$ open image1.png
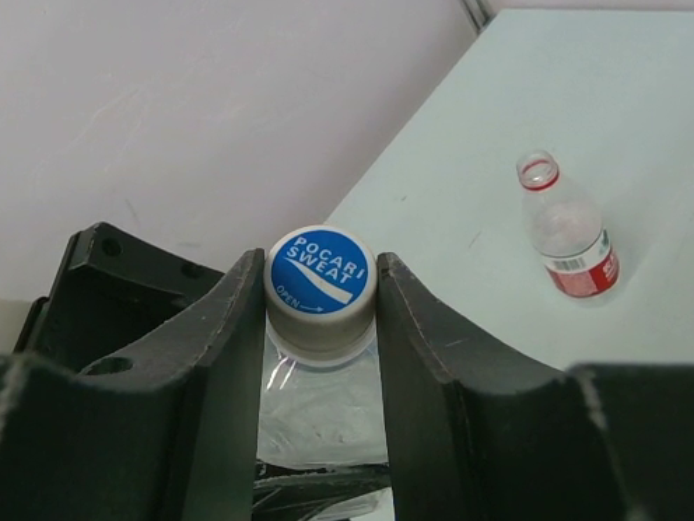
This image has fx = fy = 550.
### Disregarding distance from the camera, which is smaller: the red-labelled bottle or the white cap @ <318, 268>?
the white cap

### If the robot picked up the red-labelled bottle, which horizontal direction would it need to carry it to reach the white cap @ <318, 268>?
left

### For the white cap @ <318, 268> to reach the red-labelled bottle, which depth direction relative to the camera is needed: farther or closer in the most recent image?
farther

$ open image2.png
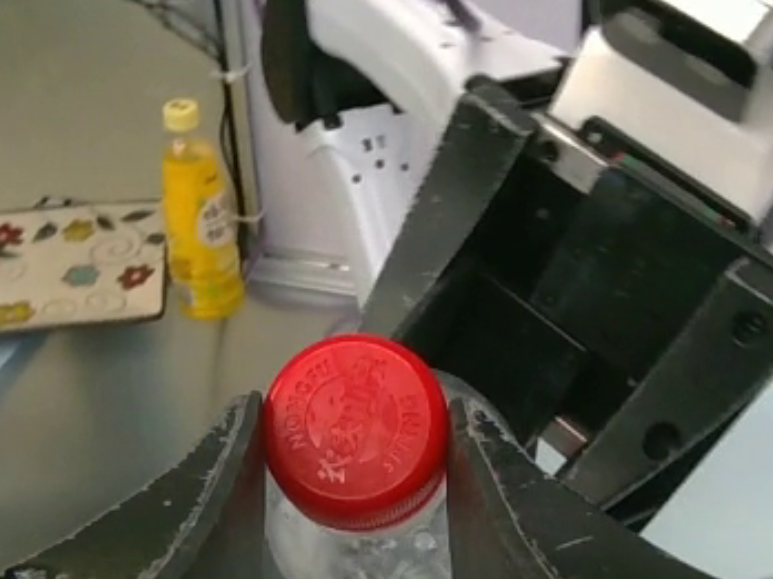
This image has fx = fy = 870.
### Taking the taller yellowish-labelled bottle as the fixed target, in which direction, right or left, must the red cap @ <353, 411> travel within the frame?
left

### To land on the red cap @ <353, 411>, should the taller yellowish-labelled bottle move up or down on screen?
down

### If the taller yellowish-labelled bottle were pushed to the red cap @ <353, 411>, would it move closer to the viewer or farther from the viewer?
closer

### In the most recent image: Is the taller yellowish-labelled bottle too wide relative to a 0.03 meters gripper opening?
yes

